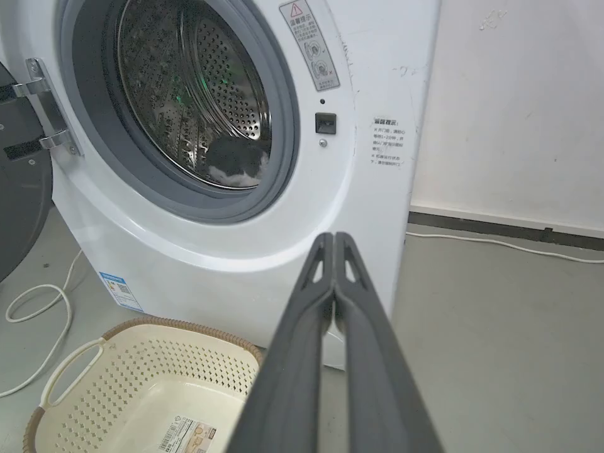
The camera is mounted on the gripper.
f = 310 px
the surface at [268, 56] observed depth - 31 centimeters
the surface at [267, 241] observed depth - 46 centimeters
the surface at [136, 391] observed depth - 58 centimeters
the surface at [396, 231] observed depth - 35 centimeters
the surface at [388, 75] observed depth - 26 centimeters
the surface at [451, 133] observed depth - 77 centimeters
